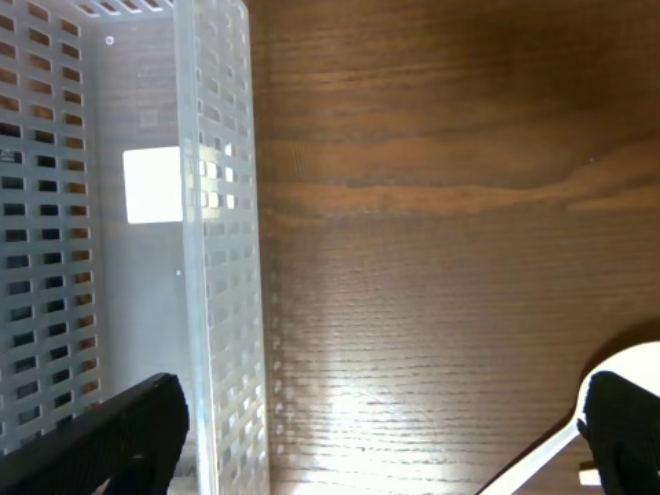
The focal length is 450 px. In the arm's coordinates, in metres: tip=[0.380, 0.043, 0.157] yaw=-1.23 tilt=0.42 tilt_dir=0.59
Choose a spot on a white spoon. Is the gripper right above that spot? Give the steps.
White spoon: pixel (651, 363)
Where the gripper would land: (410, 299)
Gap right in the picture ~ 0.128 m
Gap up in the picture ~ -0.030 m
Picture right, in the arm's axes = (cos(yaw), sin(yaw)) = (cos(-1.23), sin(-1.23)) = (0.334, -0.942)
Picture up, in the arm's axes = (-sin(yaw), cos(yaw)) = (0.942, 0.334)
Move = gap right * picture right + gap up * picture up = 0.128 * (0.334, -0.942) + (-0.030) * (0.942, 0.334) = (0.014, -0.131) m
Goal = tip + move = (0.380, 0.043) + (0.014, -0.131) = (0.394, -0.088) m
Length of the move = sqrt(0.014**2 + (-0.131)**2) = 0.132 m
Lined up (within 0.02 m)? 0.132 >= 0.02, so no
